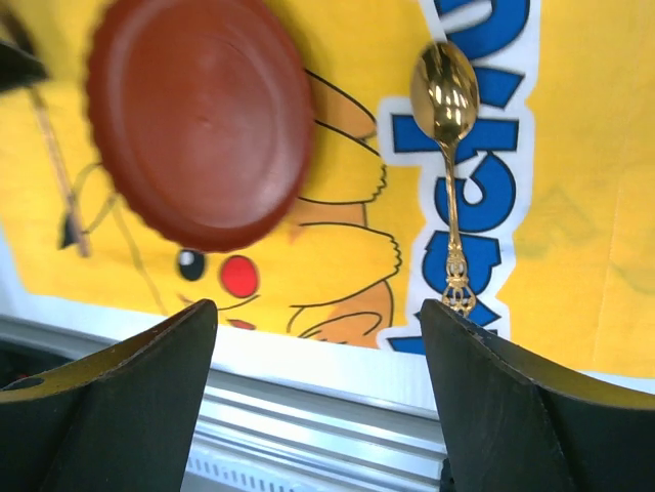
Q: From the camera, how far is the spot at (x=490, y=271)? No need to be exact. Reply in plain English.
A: About 242 mm from the camera.
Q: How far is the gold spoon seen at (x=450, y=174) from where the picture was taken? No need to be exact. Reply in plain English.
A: 227 mm.
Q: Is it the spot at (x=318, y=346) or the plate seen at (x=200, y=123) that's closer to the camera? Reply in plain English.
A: It looks like the plate seen at (x=200, y=123) is nearer.
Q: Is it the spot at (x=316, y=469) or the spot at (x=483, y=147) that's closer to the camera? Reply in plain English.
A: The spot at (x=483, y=147) sits closer.
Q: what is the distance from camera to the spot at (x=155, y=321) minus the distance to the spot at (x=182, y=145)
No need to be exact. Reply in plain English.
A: Just about 89 mm.
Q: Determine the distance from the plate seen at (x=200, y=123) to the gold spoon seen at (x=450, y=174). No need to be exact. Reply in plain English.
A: Somewhere around 168 mm.
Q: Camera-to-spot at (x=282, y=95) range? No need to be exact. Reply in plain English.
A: Roughly 240 mm from the viewpoint.
